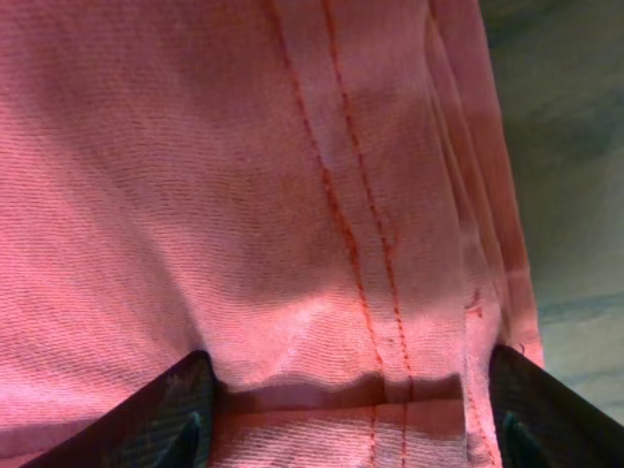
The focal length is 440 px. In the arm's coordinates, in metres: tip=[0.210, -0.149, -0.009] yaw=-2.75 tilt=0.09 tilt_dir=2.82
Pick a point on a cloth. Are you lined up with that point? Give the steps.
Cloth: pixel (215, 170)
Spot straight below the gripper: (347, 380)
Error right in the image ≈ -0.022 m
Error up in the image ≈ 0.049 m
Image right, in the arm's axes = (cos(yaw), sin(yaw)) = (cos(-2.75), sin(-2.75)) = (-0.924, -0.382)
Image up, in the arm's axes = (-sin(yaw), cos(yaw)) = (0.382, -0.924)
Move = error right × image right + error up × image up = -0.022 × (-0.924, -0.382) + 0.049 × (0.382, -0.924) = (0.039, -0.037) m
New position = tip + move = (0.210, -0.149) + (0.039, -0.037) = (0.249, -0.186) m
Distance to move = √(0.039² + (-0.037)²) = 0.054 m
Lined up (within 0.02 m)? 0.054 ≥ 0.02, so no
